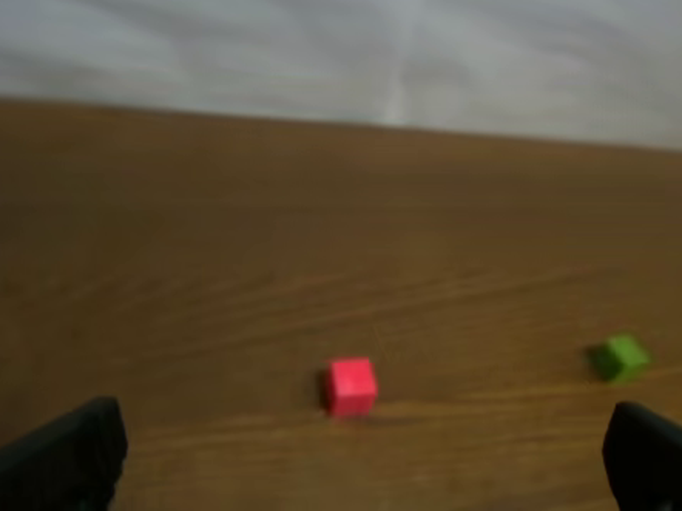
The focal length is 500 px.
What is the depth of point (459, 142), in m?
0.650
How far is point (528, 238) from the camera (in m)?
0.523
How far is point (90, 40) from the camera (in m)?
0.494
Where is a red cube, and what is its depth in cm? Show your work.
Location: (354, 391)
Endpoints: (348, 359), (354, 414)
Apparent span = √((354 - 348)² + (414 - 359)²) = 55 px
True span ≈ 3.6 cm
Distance = focal length × true span / apparent span = 500 × 3.6 / 55 = 32.7 cm
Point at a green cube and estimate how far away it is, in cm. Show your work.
Location: (621, 358)
Endpoints: (599, 371), (641, 346)
Apparent span = √((641 - 599)² + (371 - 346)²) = 49 px
True span ≈ 3.8 cm
Distance = focal length × true span / apparent span = 500 × 3.8 / 49 = 38.8 cm
